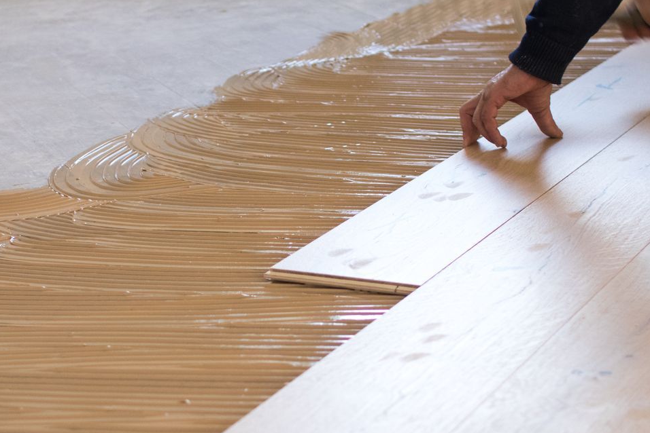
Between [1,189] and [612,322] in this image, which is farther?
[1,189]

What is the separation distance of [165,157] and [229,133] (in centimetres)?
18

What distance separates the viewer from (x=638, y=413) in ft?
3.84

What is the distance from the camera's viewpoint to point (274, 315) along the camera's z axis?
4.97 ft

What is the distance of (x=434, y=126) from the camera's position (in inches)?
90.9

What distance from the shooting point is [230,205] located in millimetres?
1933

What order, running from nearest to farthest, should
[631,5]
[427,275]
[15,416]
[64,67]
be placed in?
[15,416] → [427,275] → [631,5] → [64,67]

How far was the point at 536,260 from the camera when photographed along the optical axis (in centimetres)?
156

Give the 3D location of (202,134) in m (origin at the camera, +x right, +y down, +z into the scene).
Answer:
(-0.24, -0.16, 2.34)

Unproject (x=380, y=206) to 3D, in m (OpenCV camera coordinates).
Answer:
(0.08, -0.01, 1.83)

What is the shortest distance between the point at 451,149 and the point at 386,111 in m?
0.32

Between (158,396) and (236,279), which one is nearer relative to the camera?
(158,396)

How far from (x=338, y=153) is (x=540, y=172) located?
1.35 feet

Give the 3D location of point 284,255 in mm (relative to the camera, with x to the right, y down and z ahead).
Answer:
(-58, 56, 1714)

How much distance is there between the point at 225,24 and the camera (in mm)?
3452

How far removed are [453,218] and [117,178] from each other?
65cm

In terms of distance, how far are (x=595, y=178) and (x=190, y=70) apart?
4.26 ft

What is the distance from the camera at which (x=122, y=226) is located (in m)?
1.86

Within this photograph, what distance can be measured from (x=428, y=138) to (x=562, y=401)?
109 centimetres

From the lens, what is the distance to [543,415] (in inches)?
46.3

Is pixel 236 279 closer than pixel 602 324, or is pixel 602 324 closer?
pixel 602 324

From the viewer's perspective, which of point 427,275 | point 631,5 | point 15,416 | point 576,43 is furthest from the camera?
point 631,5

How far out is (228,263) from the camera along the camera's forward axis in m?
1.70
